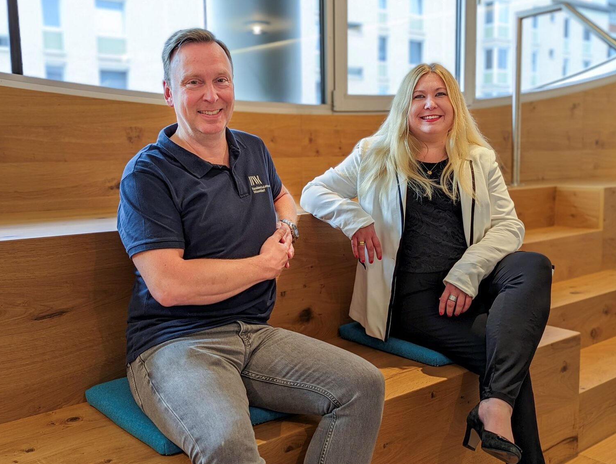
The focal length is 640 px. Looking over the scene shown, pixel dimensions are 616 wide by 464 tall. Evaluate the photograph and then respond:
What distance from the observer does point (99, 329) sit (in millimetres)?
1713

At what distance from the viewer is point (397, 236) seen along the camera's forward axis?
199 cm

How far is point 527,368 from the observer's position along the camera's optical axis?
1738 mm

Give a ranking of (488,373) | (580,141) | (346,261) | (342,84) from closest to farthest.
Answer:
(488,373), (346,261), (342,84), (580,141)

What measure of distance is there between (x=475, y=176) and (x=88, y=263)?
1.19 metres

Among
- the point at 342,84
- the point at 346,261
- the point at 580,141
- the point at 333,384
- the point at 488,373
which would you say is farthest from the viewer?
the point at 580,141

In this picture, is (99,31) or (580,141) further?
(580,141)

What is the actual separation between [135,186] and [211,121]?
0.26 metres

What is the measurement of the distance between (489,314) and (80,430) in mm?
1134

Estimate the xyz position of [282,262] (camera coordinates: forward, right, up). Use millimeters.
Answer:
(1620, -64, -77)

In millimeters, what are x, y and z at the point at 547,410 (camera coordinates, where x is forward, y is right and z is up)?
(2118, 794, -590)

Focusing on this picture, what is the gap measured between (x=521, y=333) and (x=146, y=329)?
990mm

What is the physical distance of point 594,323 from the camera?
2.77 meters

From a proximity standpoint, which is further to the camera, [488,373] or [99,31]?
[99,31]

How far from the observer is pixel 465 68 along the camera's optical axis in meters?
3.81

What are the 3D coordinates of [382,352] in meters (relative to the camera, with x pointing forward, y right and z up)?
(2.06, 0.24, -0.39)

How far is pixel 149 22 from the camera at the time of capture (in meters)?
2.80

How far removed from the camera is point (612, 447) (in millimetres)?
2348

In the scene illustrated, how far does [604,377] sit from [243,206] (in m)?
1.65

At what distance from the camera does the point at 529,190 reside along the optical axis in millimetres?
3246

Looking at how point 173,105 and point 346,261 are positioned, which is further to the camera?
point 346,261

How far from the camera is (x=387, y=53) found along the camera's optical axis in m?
3.60

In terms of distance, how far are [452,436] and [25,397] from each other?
119 centimetres
